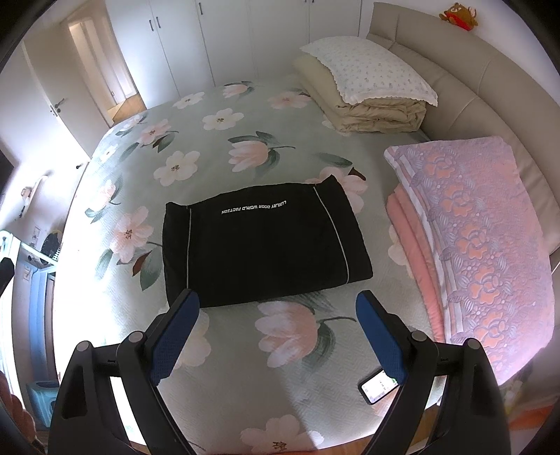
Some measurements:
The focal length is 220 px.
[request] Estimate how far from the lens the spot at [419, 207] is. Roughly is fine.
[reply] 45 centimeters
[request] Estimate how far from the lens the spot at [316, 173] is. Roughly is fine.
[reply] 71 centimeters
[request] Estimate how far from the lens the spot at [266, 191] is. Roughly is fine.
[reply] 60 centimeters
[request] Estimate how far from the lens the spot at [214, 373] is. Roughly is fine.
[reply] 45 centimeters
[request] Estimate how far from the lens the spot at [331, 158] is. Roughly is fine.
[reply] 74 centimeters
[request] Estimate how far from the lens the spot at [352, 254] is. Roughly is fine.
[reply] 50 centimeters
